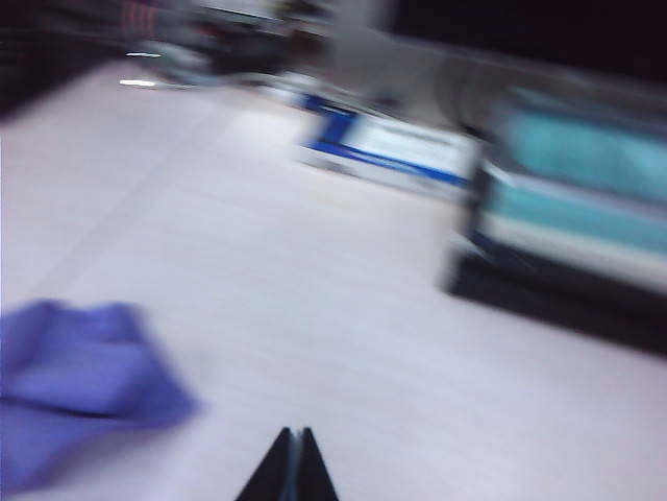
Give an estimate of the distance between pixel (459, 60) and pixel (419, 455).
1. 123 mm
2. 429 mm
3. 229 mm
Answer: 2. 429 mm
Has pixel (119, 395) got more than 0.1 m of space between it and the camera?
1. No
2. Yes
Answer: 2. Yes
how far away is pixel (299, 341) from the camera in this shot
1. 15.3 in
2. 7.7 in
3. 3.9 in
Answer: 1. 15.3 in
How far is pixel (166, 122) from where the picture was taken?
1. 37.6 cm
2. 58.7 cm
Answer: 2. 58.7 cm
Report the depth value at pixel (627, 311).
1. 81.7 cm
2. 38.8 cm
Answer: 2. 38.8 cm
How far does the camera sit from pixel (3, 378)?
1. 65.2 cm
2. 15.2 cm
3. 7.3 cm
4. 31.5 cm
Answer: 4. 31.5 cm
